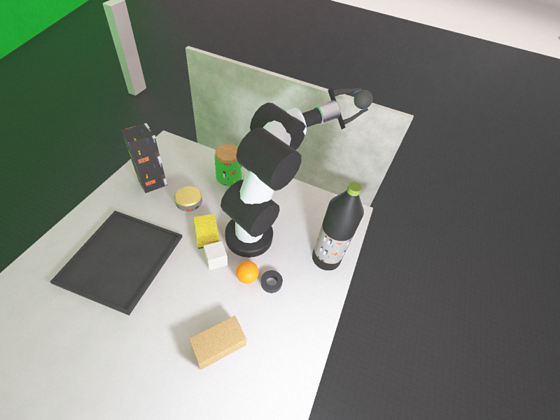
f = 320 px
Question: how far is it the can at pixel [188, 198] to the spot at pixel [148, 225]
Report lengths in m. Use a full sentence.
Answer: The distance separating the can at pixel [188, 198] and the spot at pixel [148, 225] is roughly 0.144 metres.

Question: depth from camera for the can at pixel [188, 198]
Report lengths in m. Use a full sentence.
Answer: Along the camera's viewing axis, the can at pixel [188, 198] is 1.010 metres out.

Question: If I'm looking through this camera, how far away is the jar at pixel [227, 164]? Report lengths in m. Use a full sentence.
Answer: The jar at pixel [227, 164] has a depth from the camera of 1.028 metres.

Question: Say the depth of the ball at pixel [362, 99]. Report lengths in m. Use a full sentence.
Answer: Relative to the camera, the ball at pixel [362, 99] sits at a depth of 0.964 metres.

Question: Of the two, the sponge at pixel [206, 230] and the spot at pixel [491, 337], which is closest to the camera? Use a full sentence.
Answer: Weighing the sponge at pixel [206, 230] against the spot at pixel [491, 337] for camera distance, the nearer is the sponge at pixel [206, 230].

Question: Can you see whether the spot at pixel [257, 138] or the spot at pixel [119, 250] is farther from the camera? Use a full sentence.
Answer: Between the spot at pixel [119, 250] and the spot at pixel [257, 138], the one that lies farther from the camera is the spot at pixel [119, 250].

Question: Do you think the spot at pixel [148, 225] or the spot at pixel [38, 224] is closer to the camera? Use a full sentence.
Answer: Of the spot at pixel [148, 225] and the spot at pixel [38, 224], the shallower in depth is the spot at pixel [148, 225].

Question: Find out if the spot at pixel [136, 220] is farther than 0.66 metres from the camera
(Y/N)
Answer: Y

